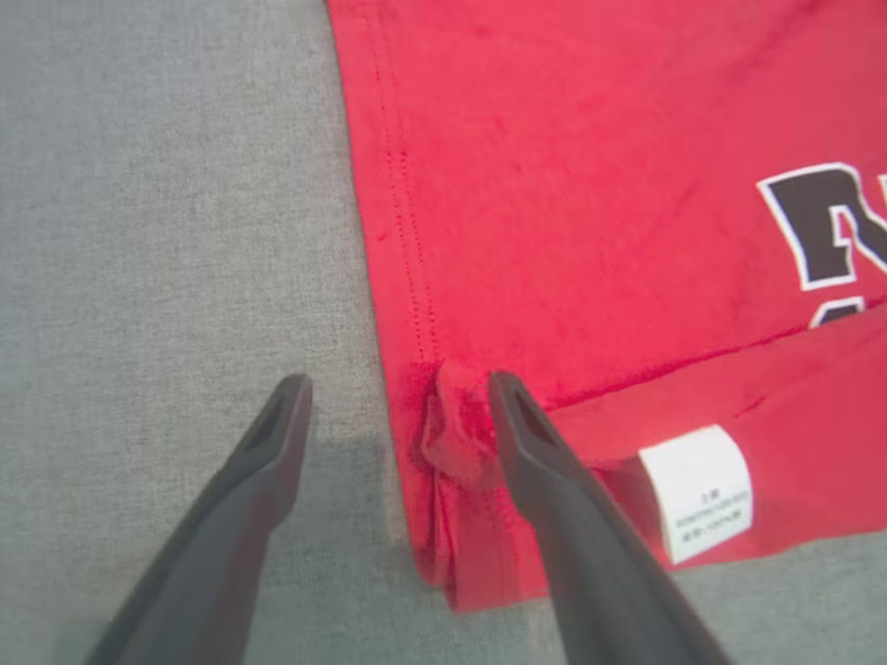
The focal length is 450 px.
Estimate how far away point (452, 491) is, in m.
0.132
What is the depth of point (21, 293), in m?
0.145
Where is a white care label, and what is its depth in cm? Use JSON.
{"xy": [698, 472], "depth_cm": 11.5}
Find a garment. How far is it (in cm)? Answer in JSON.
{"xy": [677, 187], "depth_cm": 15.7}
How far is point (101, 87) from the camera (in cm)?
16.3
